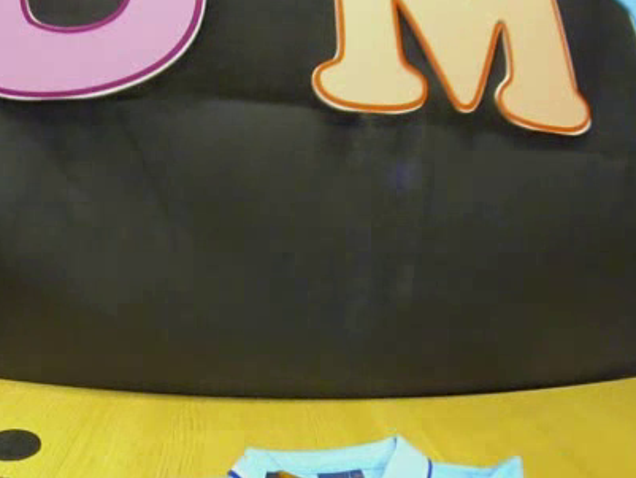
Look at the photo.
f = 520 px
the spot at pixel [452, 302] camera distance:
50.4 centimeters
line length the spot at pixel [344, 129] to the spot at pixel [521, 194]:
20.1 centimeters
measured distance the spot at pixel [246, 5] to the spot at pixel [427, 0]:
18.0 centimeters
